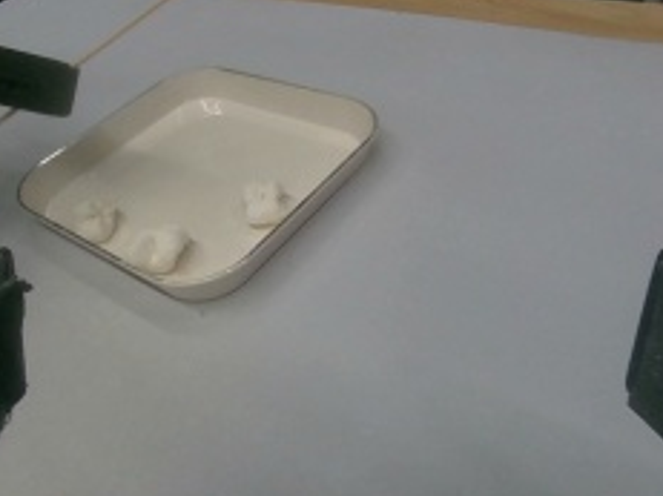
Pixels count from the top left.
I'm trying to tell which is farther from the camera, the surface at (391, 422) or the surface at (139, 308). The surface at (139, 308).
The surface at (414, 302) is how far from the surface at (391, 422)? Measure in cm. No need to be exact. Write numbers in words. Five centimetres.
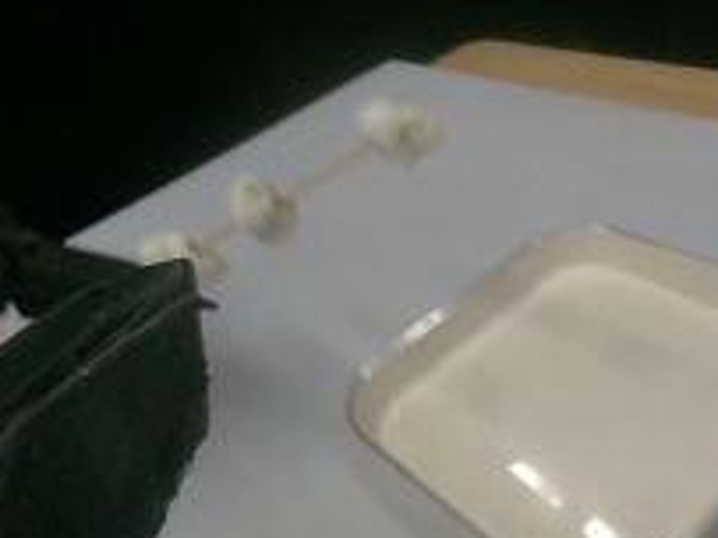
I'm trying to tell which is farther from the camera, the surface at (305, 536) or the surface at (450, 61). The surface at (450, 61).
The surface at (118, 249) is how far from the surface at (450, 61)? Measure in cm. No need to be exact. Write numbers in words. Thirty-two centimetres.
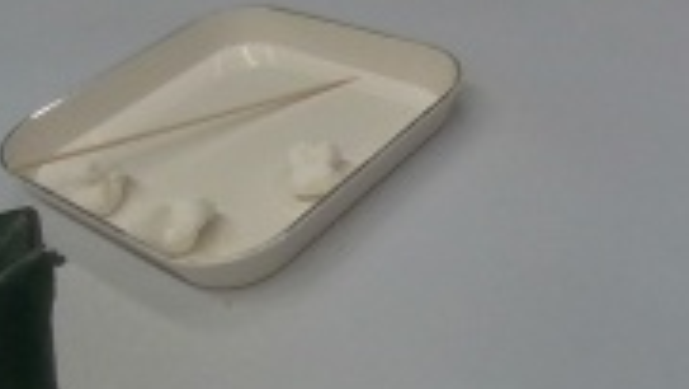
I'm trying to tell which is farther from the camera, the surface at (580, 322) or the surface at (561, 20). The surface at (561, 20).
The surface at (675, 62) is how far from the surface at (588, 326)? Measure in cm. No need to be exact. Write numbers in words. Sixteen centimetres.
